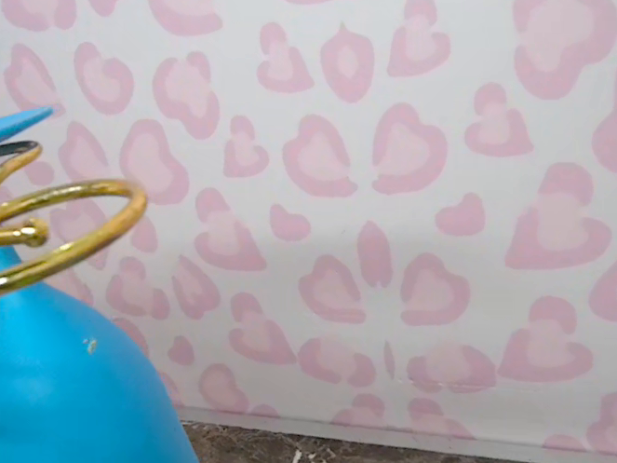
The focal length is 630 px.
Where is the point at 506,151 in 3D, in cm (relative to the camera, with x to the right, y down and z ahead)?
(13.7, -4.9, 44.5)

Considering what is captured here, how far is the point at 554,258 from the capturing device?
459 mm

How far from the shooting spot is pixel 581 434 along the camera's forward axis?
0.50 meters

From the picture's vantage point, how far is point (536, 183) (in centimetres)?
44.4

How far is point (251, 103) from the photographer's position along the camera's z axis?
0.51 metres

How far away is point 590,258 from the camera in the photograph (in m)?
0.45

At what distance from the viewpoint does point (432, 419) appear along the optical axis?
1.820 feet

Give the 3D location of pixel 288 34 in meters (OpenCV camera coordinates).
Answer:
(-0.015, -0.131, 0.475)

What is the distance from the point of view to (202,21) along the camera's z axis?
49.7 cm

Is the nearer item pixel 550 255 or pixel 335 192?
pixel 550 255

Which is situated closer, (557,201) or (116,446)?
(116,446)

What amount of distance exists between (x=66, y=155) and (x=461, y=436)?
43.9 centimetres

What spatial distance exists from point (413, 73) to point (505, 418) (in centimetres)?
28.0

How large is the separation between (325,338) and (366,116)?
19.6 cm

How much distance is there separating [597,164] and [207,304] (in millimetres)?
359

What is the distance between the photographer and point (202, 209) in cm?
56.3

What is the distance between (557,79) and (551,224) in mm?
94

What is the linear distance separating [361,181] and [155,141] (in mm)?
187

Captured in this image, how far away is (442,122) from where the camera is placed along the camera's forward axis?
0.46 m

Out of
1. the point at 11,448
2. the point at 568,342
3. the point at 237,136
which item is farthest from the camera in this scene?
the point at 237,136

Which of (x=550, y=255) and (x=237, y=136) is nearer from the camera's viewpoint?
(x=550, y=255)

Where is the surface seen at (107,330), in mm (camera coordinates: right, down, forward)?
(-85, 40, 258)

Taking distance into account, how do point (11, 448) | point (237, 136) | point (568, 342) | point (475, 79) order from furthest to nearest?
1. point (237, 136)
2. point (568, 342)
3. point (475, 79)
4. point (11, 448)
